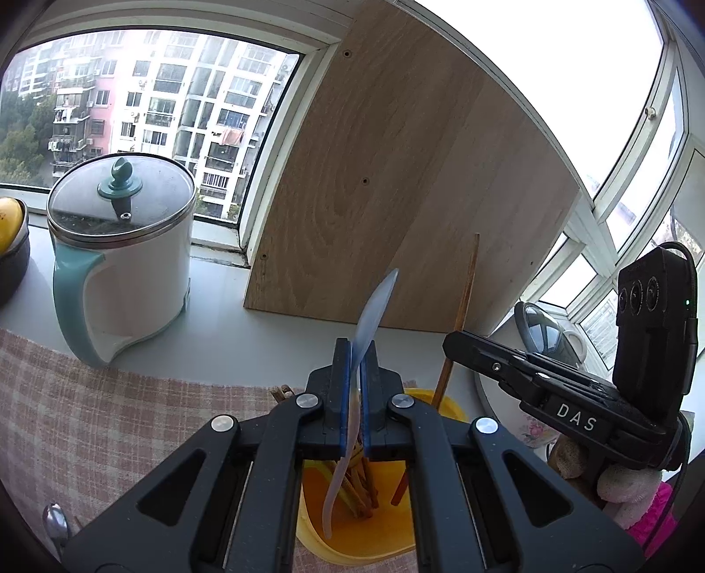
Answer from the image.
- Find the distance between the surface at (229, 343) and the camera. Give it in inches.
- 11.5in
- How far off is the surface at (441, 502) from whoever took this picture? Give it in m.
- 0.040m
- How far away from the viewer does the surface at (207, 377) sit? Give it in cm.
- 24.6cm
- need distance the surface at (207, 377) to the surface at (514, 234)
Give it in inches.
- 19.6in
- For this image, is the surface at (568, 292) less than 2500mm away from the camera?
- Yes
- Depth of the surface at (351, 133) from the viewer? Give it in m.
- 0.250m
